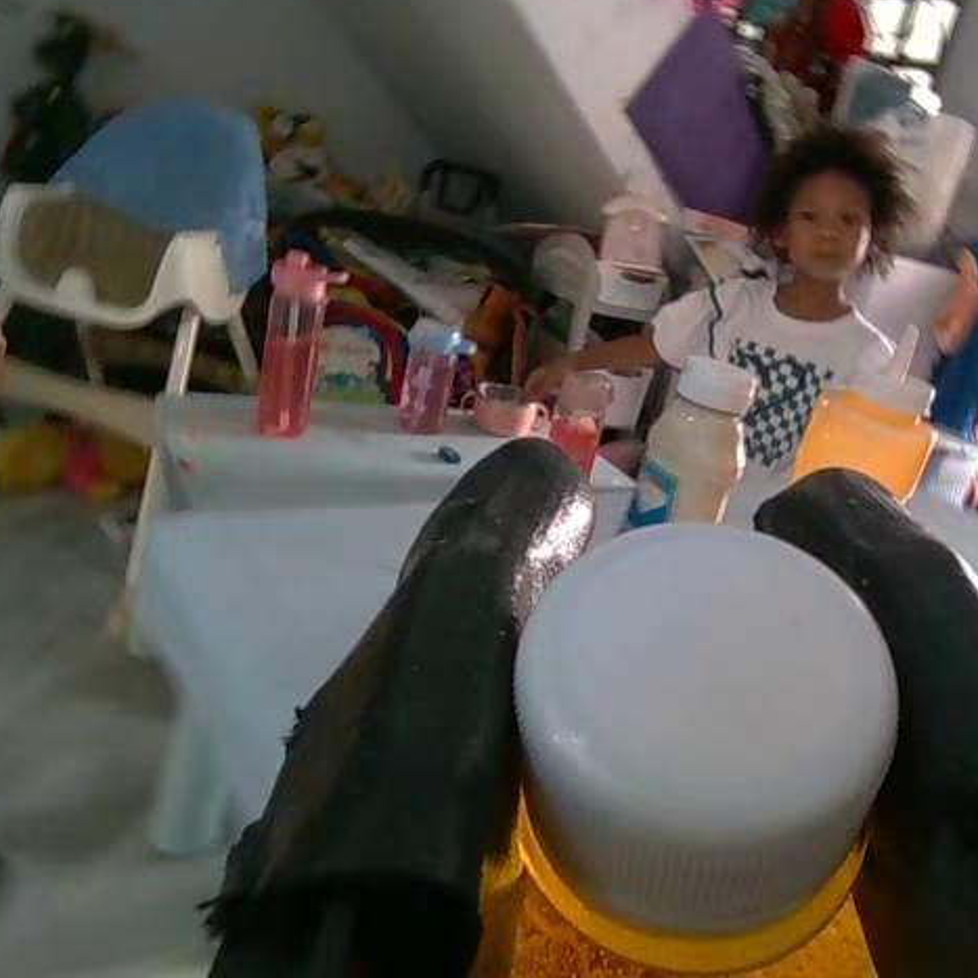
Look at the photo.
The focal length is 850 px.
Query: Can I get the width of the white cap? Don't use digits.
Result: three centimetres
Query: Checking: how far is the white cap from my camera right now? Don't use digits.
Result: six centimetres
